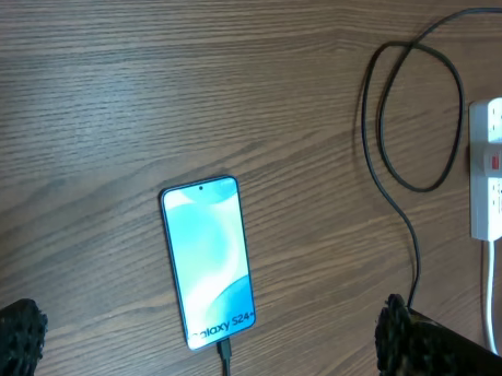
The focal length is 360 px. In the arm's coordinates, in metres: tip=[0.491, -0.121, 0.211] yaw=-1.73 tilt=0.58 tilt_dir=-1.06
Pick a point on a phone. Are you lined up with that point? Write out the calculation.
Phone: pixel (200, 204)
Where the gripper would land: (92, 209)
Gap right in the image ~ 0.092 m
Gap up in the image ~ 0.000 m
Image right, in the arm's axes = (cos(yaw), sin(yaw)) = (cos(-1.73), sin(-1.73)) = (-0.159, -0.987)
Image up, in the arm's axes = (-sin(yaw), cos(yaw)) = (0.987, -0.159)
Move = gap right * image right + gap up * image up = 0.092 * (-0.159, -0.987) + 0.000 * (0.987, -0.159) = (-0.015, -0.091) m
Goal = tip + move = (0.491, -0.121) + (-0.015, -0.091) = (0.476, -0.212) m
Distance to move = sqrt((-0.015)**2 + (-0.091)**2) = 0.092 m
Lined up (within 0.02 m)? 0.092 >= 0.02, so no
